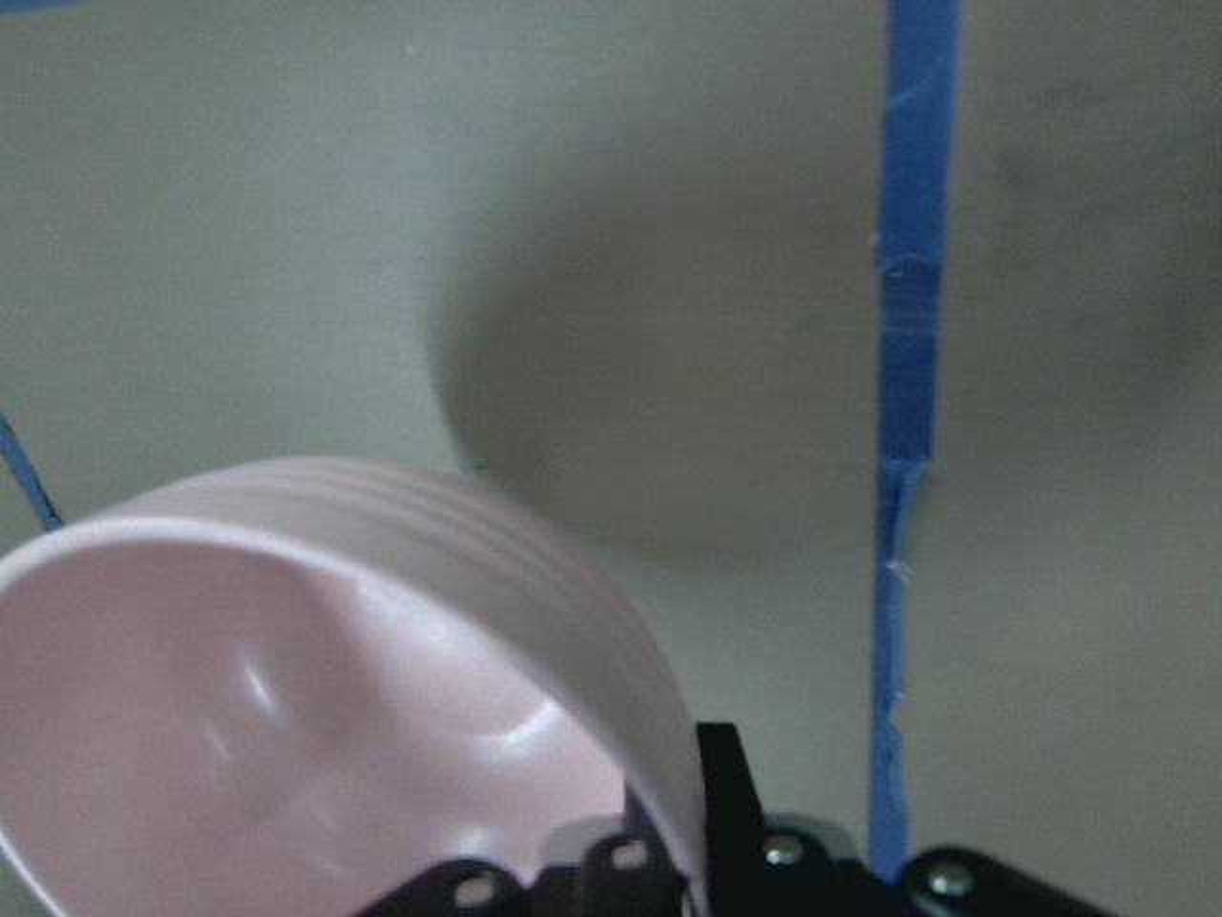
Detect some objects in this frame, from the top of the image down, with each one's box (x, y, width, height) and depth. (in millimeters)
blue tape: [869, 0, 88, 881]; 130 mm
blue tape: [0, 415, 63, 116]; 255 mm

